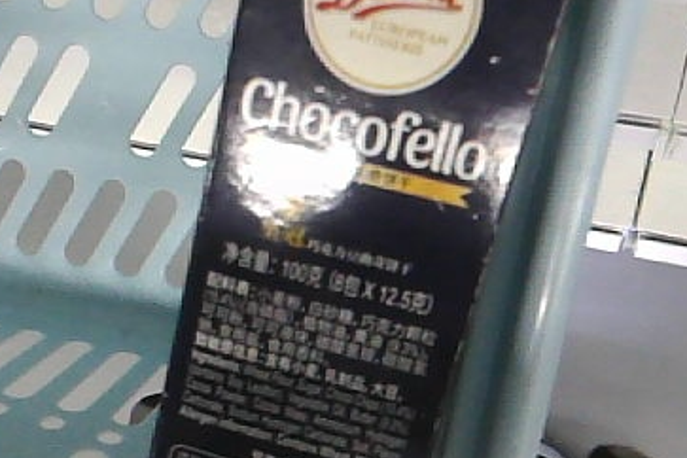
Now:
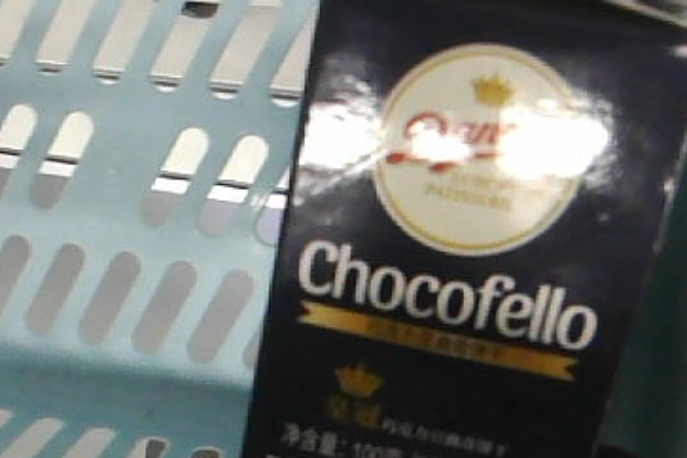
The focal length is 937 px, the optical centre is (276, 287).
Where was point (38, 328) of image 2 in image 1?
[29, 248]
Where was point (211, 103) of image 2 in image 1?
[194, 43]
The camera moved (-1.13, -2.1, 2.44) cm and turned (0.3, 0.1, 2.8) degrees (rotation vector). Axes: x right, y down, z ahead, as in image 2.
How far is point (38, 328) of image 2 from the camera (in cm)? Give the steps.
Match in image 1: (29, 248)
Lens distortion: small
With the camera's turn undone = (29, 248) rotated by (-0.3, -0.1, -2.8) degrees = (26, 265)
Parallax in y = 265 - 328 = -63 px
Pixels from centre = 265 - 287 = -22 px
Depth = (focal length · move down - pixels from centre · move ahead) / parallax = (937 · (-2.1) - (-22) · 2.44) / (-63) = (-1967.7 - (-53.68)) / (-63) = -1914.02 / (-63) = 30.4 cm
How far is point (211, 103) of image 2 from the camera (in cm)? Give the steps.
Match in image 1: (194, 43)
Lens distortion: small
With the camera's turn undone = (194, 43) rotated by (-0.3, -0.1, -2.8) degrees = (181, 53)
Parallax in y = 53 - 103 = -50 px
Pixels from centre = 53 - 287 = -234 px
Depth = (focal length · move down - pixels from centre · move ahead) / parallax = (937 · (-2.1) - (-234) · 2.44) / (-50) = (-1967.7 - (-570.96)) / (-50) = -1396.74 / (-50) = 27.9 cm
